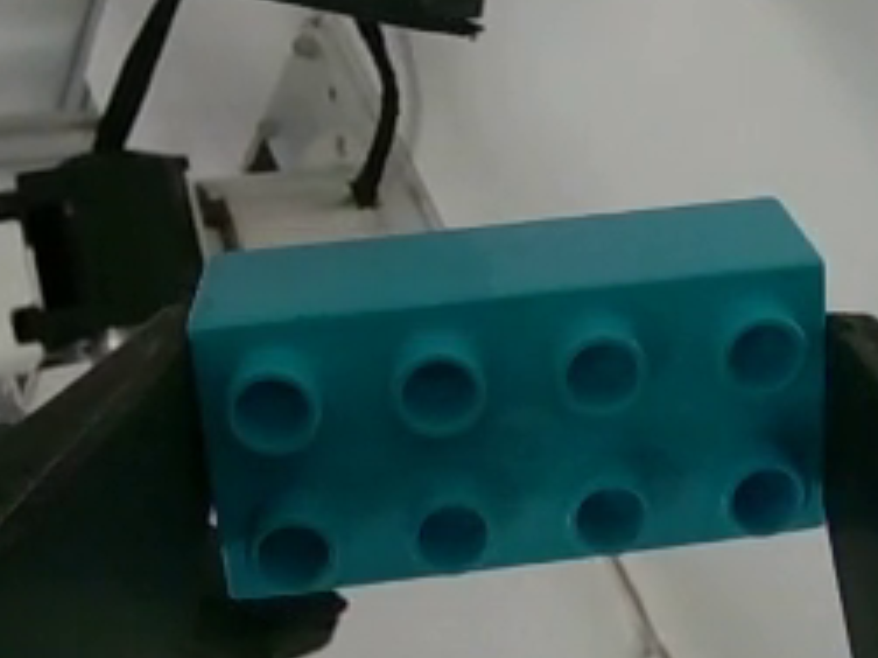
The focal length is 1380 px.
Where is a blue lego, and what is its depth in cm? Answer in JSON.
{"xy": [435, 404], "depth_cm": 13.4}
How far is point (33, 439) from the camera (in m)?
0.103
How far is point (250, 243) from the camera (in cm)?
56.9
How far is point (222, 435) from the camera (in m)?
0.130
